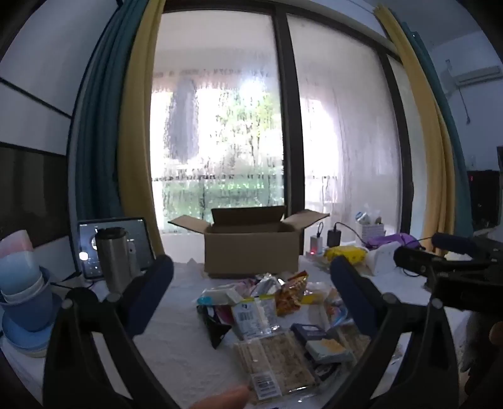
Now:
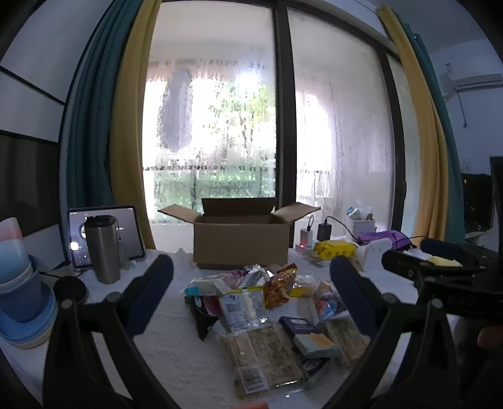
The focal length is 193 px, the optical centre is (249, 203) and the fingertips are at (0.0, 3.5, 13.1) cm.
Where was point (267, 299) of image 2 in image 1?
[279, 307]
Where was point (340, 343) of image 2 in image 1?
[351, 347]
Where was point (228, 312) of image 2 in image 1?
[241, 320]
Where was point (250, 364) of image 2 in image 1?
[263, 370]
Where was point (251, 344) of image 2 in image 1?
[263, 351]
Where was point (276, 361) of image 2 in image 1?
[288, 367]
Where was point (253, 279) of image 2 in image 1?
[265, 287]
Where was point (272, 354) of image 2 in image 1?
[284, 361]
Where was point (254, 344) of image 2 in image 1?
[266, 352]
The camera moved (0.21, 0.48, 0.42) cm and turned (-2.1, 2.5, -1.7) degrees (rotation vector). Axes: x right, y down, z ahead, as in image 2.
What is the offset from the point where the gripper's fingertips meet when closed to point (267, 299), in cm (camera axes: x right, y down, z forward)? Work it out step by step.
Match in image 1: (279, 307)
Lens distortion: too large to triangulate
Estimated depth ≈ 34.2 cm
Right of the camera ≈ 3.4 cm
Down from the camera ≈ 18.7 cm
From the fingertips = (right, down, depth) - fingertips = (3.4, 18.7, 34.2) - (0.0, 3.5, 13.1) = (3.4, 15.2, 21.1) cm
Would closing now pinch that exact spot? no
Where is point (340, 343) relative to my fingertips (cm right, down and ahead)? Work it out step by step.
Match in image 1: (351, 347)
Lens distortion: too large to triangulate
Estimated depth ≈ 21.0 cm
Right of the camera ≈ 13.6 cm
Down from the camera ≈ 20.9 cm
From the fingertips = (right, down, depth) - fingertips = (13.6, 20.9, 21.0) - (0.0, 3.5, 13.1) = (13.6, 17.4, 7.9) cm
Would closing now pinch that exact spot? no
